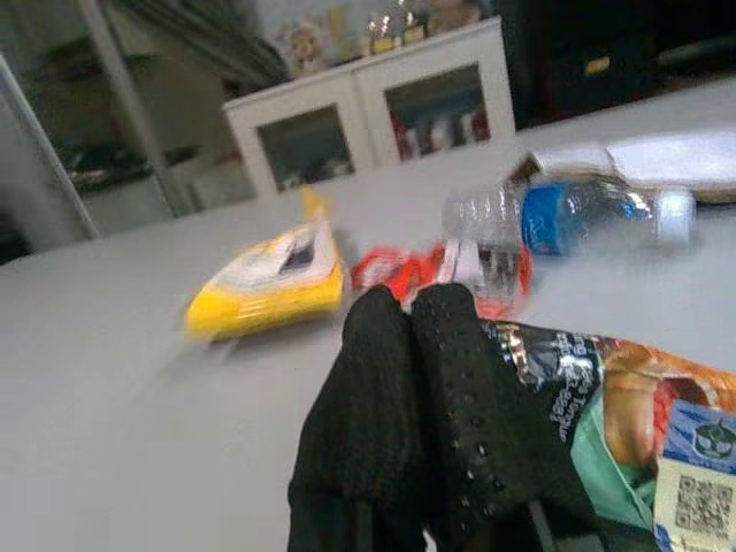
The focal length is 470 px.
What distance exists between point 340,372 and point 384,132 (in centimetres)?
123.1

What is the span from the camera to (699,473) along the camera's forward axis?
0.09 m

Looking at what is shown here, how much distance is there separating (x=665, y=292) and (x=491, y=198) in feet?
0.41

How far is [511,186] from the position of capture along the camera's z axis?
1.096 ft

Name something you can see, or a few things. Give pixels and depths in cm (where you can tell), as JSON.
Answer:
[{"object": "white glass-door cabinet", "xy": [380, 115]}, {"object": "dark snack bag", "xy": [627, 429], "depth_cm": 9.9}, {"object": "water bottle", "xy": [575, 212]}]

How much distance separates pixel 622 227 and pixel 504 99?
973 millimetres

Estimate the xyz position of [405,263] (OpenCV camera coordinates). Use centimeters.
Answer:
(2.8, -1.0, 37.5)

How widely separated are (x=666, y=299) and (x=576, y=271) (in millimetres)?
58

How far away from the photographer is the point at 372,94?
1.20 metres

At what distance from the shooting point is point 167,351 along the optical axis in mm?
369

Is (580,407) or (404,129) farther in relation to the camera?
(404,129)

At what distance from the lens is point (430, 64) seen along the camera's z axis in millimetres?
1150

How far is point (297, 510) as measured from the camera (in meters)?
0.06

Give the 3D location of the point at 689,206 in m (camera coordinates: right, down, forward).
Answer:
(0.197, -0.043, 0.288)

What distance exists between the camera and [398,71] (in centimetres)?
116.5

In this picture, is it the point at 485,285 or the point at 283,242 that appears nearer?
the point at 485,285

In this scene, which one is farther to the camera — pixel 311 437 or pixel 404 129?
pixel 404 129

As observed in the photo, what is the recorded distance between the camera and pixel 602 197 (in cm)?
30.2
